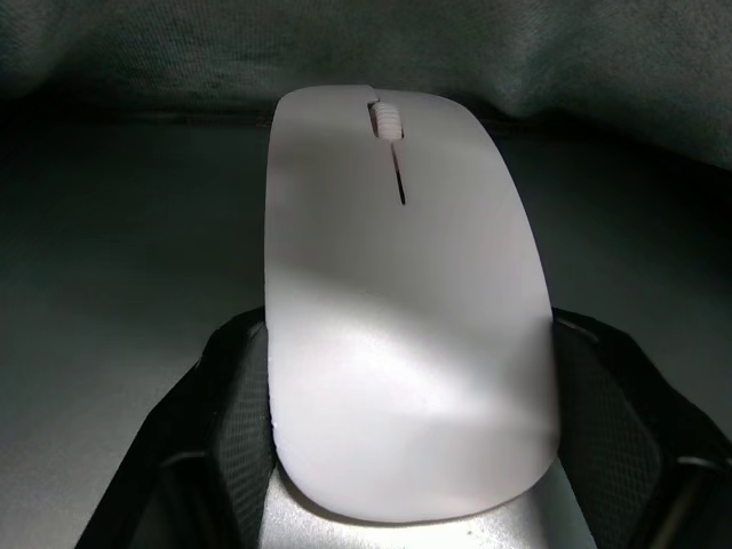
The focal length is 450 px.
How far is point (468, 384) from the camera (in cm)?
8.2
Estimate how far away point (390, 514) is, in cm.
7.8
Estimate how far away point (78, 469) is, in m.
0.084
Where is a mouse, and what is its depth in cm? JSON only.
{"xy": [410, 355], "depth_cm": 8.4}
